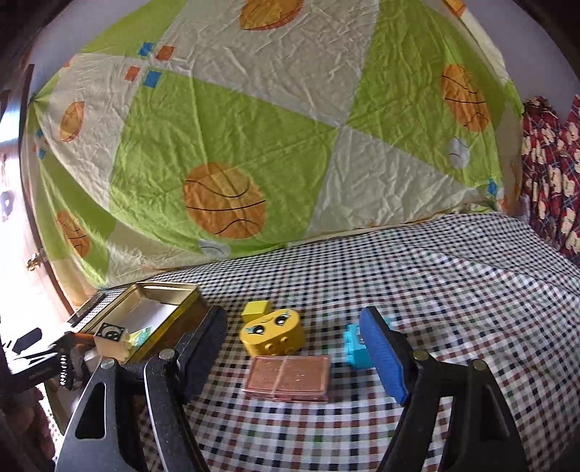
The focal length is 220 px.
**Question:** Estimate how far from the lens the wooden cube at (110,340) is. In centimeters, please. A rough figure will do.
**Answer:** 17

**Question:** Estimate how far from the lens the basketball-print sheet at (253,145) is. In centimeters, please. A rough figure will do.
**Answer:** 35

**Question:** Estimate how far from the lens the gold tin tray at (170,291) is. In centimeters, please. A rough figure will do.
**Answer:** 32

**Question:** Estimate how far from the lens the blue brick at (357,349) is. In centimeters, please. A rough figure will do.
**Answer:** 16

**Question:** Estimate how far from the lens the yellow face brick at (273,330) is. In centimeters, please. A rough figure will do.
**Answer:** 20

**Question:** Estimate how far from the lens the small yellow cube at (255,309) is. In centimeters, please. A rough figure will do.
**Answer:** 25

